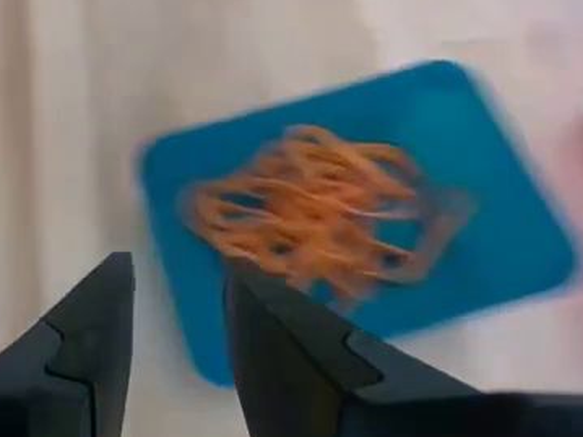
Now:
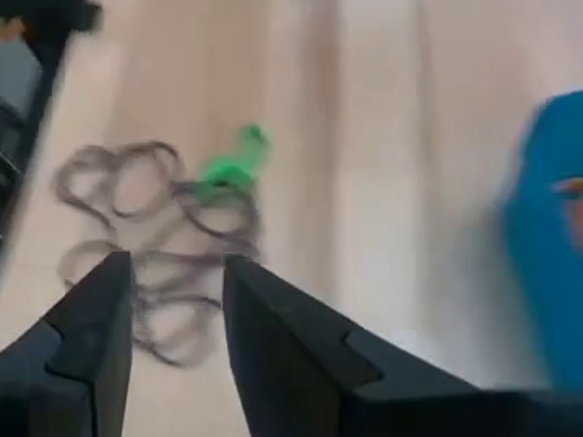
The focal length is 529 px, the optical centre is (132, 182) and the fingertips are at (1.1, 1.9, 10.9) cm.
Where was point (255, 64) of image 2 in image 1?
out of view
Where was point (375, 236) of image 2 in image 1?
[70, 256]
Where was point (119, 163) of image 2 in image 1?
out of view
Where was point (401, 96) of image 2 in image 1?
[84, 127]
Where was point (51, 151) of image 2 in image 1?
out of view
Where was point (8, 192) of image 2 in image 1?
out of view
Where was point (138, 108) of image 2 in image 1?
out of view
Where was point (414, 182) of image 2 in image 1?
[97, 206]
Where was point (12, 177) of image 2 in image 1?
out of view
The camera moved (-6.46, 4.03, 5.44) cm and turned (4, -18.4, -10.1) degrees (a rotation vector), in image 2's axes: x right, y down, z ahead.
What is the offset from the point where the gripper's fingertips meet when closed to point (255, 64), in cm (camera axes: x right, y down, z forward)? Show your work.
In image 1: out of view, so can't triangulate
Estimated depth ~ 32.8 cm
Right of the camera = (x - centre x) * depth / focal length = (255 - 132) * 32.8 / 529 = 7.6 cm
Down from the camera = (y - centre y) * depth / focal length = (64 - 182) * 32.8 / 529 = -7.3 cm
From the fingertips = (right, down, depth) - fingertips = (7.6, -7.3, 32.8) - (1.1, 1.9, 10.9) = (6.5, -9.2, 21.9) cm
Between the fingers? no
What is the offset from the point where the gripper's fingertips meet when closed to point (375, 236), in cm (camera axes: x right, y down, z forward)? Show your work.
In image 1: (70, 256)
Lens distortion: small
Without the rotation = (70, 256) rotated by (-4, 18.4, 10.1) degrees = (225, 298)
Disparity in x = 225 - 375 = -150 px
Pixels from centre = 225 - 132 = 93 px
Depth = (focal length * move right - pixels from centre * move ahead) / disparity = (529 * (-6.46) - 93 * 5.44) / (-150) = (-3417.34 - 505.92) / (-150) = -3923.26 / (-150) = 26.2 cm
Right of the camera ~ 12.2 cm
Down from the camera ~ 2.7 cm
From the fingertips = (right, down, depth) - fingertips = (12.2, 2.7, 26.2) - (1.1, 1.9, 10.9) = (11.1, 0.8, 15.3) cm
Between the fingers? no
